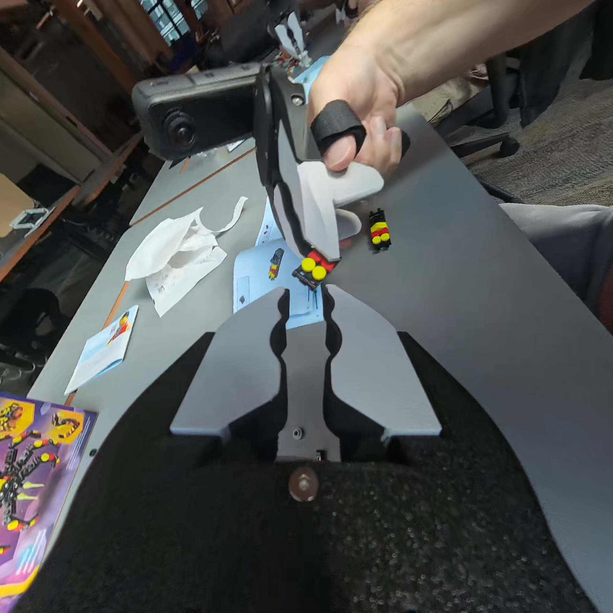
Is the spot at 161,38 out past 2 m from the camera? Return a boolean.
true
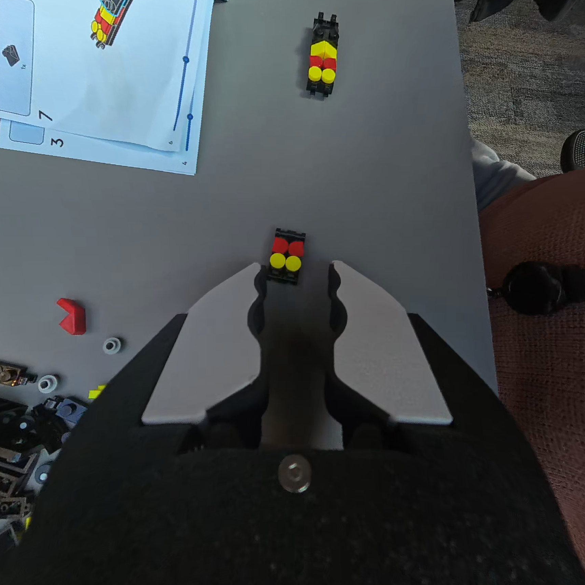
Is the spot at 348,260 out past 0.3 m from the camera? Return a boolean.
false
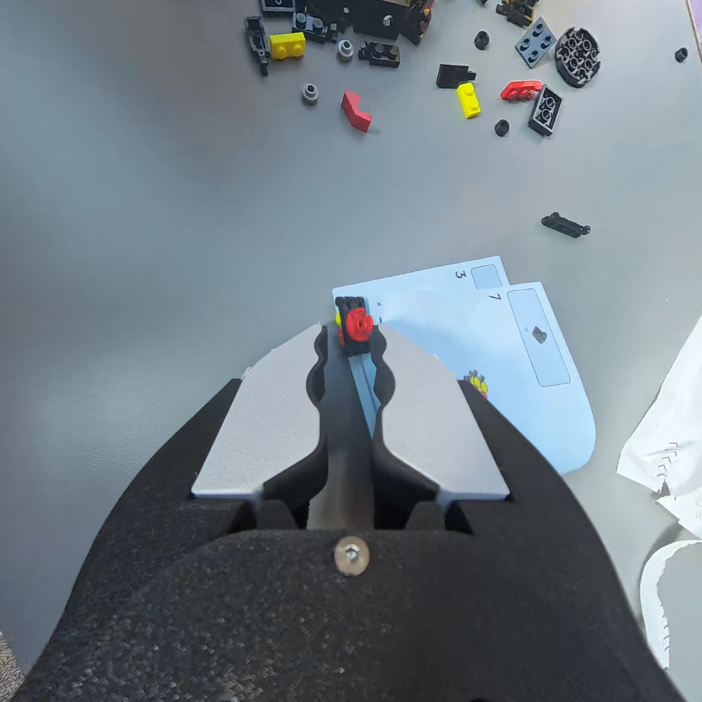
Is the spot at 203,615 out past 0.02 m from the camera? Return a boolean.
true
